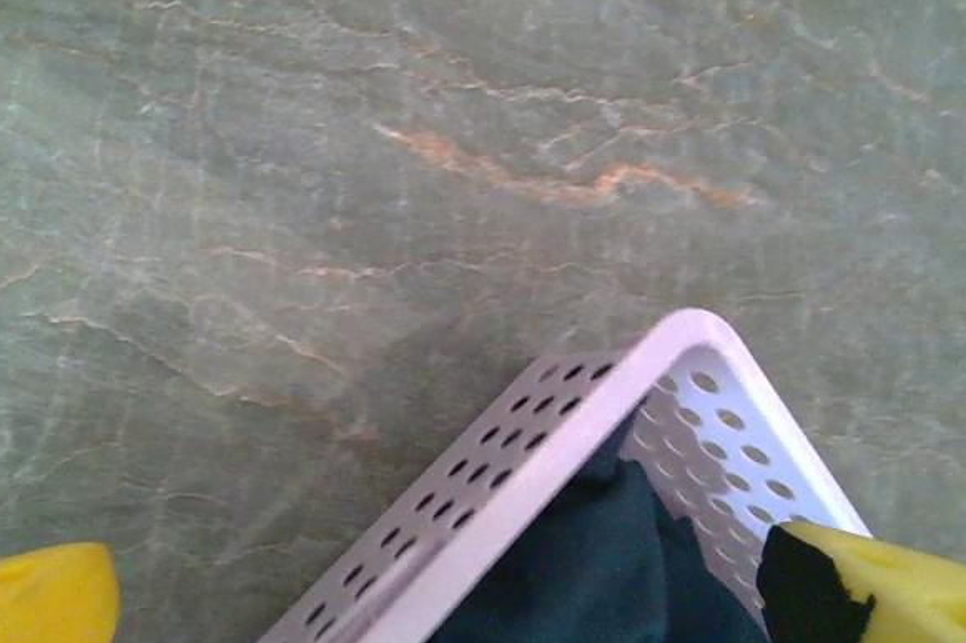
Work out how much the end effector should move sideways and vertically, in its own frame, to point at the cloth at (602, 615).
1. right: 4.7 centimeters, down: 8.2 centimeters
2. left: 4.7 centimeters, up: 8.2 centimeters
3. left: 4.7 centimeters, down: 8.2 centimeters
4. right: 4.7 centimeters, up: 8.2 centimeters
1
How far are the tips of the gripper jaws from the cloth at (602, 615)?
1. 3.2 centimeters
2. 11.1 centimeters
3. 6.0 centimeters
2
